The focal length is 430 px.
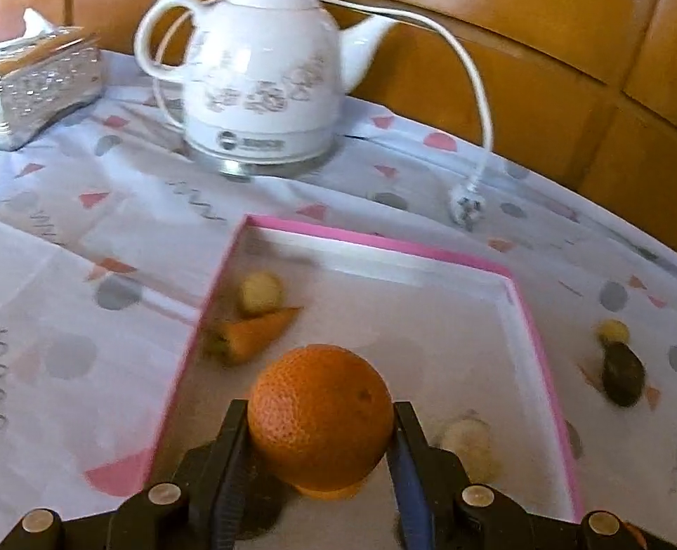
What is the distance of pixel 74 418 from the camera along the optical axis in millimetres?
174

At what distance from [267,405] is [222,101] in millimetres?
296

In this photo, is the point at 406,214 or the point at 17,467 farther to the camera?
the point at 406,214

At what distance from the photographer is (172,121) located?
41.4 cm

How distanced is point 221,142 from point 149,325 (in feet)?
0.627

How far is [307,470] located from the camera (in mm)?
95

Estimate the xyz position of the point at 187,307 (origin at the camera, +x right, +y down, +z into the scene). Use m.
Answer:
(-0.089, 0.019, 0.244)

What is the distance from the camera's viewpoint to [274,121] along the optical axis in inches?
13.36

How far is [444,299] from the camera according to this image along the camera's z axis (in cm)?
28.7

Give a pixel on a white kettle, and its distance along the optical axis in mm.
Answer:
(263,88), 319 mm

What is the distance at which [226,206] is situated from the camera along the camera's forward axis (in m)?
0.312

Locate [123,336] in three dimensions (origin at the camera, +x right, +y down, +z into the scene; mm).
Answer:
(-119, 33, 218)

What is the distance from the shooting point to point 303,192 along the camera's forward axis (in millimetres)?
344

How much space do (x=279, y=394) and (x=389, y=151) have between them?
15.76 inches

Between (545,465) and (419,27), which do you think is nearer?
(545,465)

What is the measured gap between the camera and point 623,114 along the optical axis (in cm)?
39.4

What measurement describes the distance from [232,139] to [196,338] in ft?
0.699

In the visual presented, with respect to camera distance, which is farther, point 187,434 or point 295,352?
point 187,434

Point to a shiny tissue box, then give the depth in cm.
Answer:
(23, 86), 32.8 cm

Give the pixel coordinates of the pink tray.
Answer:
(531, 332)
